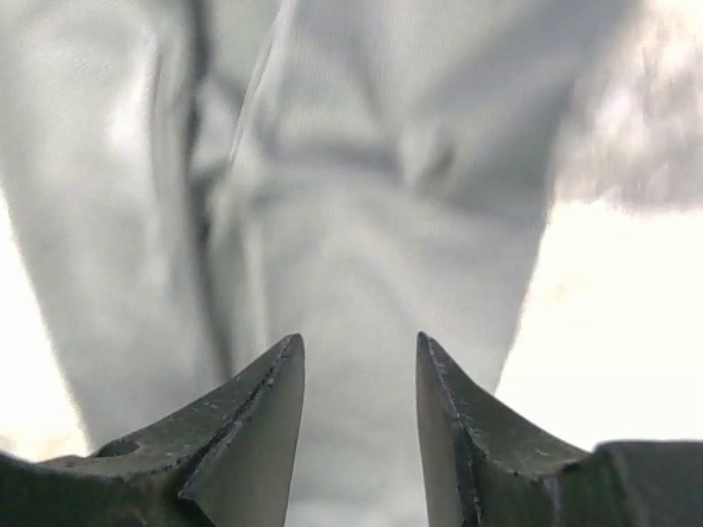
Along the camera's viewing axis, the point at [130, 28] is 19cm out.
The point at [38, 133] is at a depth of 22cm.
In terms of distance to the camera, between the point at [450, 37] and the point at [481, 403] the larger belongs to the point at [450, 37].
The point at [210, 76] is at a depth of 19cm.
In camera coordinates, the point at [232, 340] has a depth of 25cm.
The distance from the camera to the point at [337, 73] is 18cm.
